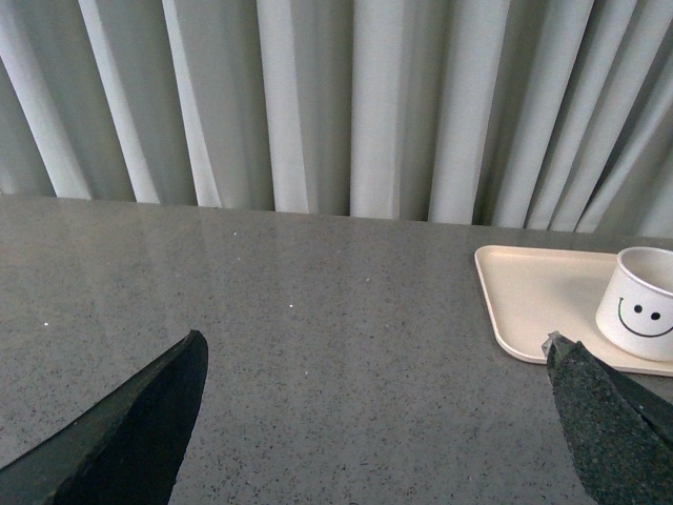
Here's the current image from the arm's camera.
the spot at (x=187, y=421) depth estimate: 8.9 cm
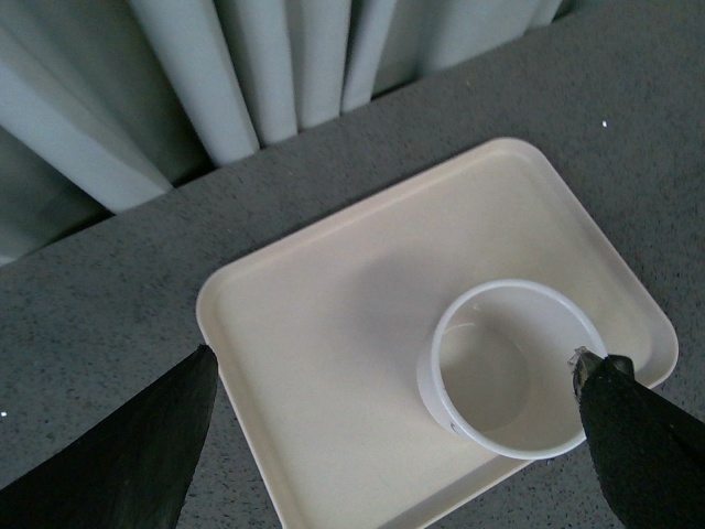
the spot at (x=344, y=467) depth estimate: 30.2 cm
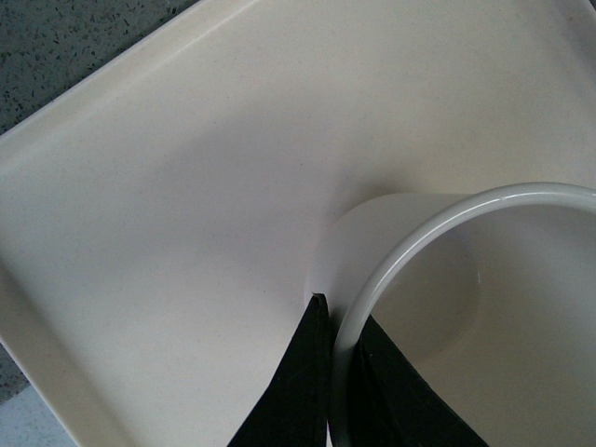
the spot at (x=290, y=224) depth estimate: 17.4 cm
